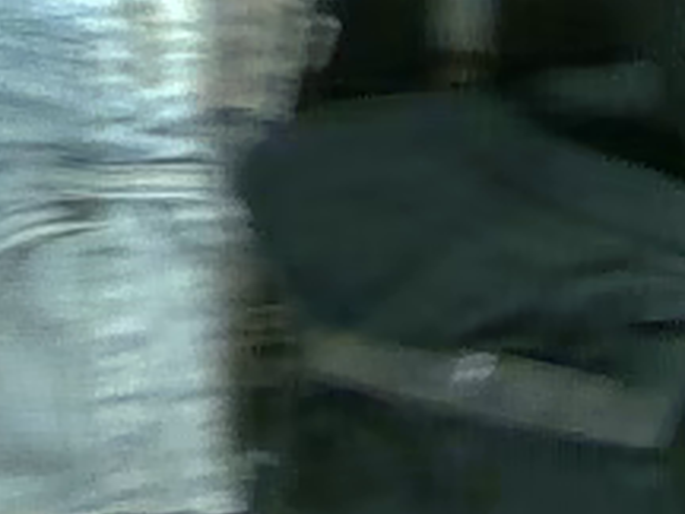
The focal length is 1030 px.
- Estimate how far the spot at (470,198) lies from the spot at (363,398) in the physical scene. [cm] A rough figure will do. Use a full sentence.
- The segment joining the spot at (363,398) and the spot at (470,198) has a length of 6 cm.
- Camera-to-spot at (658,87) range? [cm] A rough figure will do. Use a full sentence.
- By my estimate, the spot at (658,87) is 28 cm from the camera.
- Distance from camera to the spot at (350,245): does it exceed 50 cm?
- No.
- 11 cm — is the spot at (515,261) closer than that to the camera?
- No.
